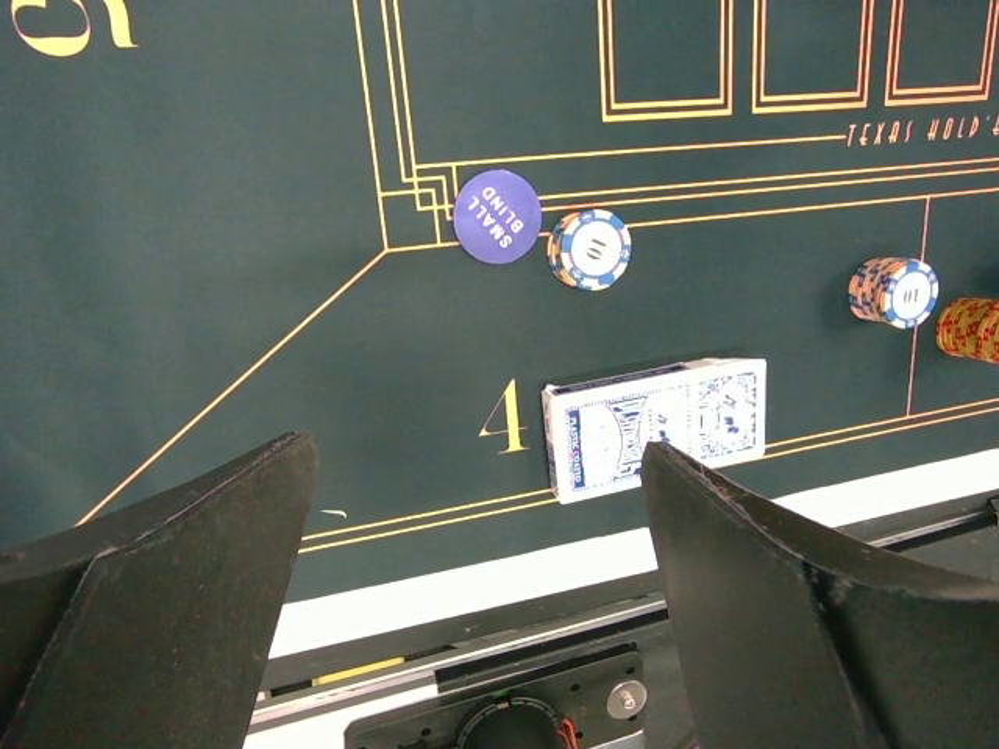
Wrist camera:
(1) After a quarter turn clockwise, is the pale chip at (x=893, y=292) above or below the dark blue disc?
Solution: below
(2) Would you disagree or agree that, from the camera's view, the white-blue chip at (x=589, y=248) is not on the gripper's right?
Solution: disagree
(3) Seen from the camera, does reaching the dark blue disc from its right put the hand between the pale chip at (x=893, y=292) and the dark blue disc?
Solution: yes
